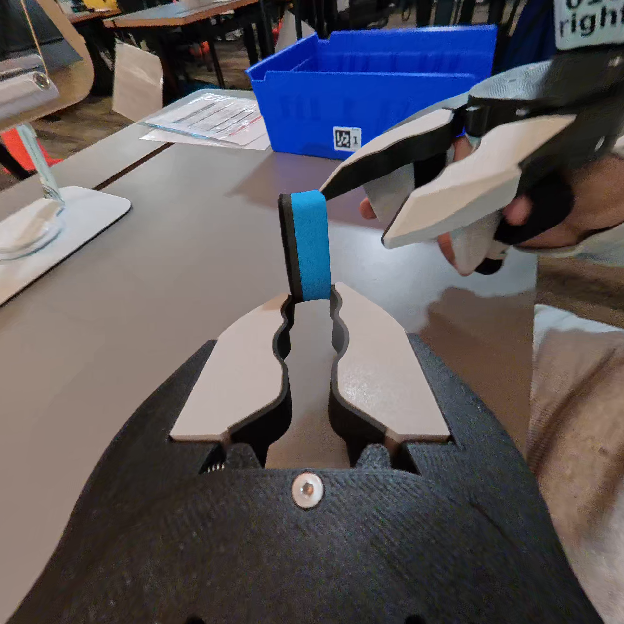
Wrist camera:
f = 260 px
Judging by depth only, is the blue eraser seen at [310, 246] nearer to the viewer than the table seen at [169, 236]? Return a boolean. True
